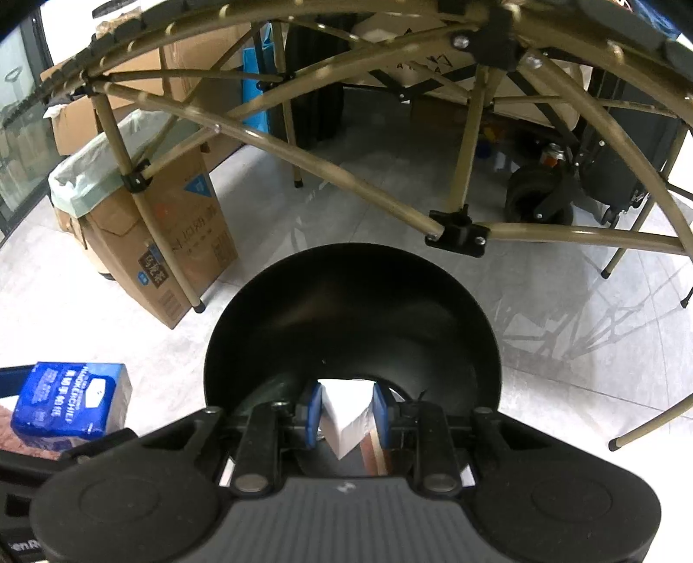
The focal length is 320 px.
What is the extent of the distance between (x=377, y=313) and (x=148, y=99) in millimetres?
317

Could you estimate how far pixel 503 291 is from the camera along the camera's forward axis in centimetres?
58.6

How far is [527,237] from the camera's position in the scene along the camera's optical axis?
0.697ft

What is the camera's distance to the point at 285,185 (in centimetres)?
80.4

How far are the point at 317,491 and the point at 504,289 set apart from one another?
62.5 cm

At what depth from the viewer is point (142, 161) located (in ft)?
1.102

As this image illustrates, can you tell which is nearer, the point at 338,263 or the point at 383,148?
the point at 338,263

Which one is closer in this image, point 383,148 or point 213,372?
point 213,372

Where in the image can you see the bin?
[351, 312]

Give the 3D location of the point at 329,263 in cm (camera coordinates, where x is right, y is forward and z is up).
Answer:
(-1.7, 29.0, 4.5)

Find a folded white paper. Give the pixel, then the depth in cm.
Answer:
[347,416], 12.2 cm

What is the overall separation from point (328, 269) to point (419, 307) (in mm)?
92

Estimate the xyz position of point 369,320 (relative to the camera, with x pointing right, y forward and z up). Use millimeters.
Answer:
(22, 336, -8)

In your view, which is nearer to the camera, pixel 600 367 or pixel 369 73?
pixel 600 367

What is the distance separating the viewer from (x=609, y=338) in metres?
0.511

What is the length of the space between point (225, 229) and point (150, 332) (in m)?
0.258

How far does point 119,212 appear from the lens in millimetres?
355

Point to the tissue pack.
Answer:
(69, 403)

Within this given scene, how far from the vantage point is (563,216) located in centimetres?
56.9

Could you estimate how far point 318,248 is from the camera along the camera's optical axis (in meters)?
0.276
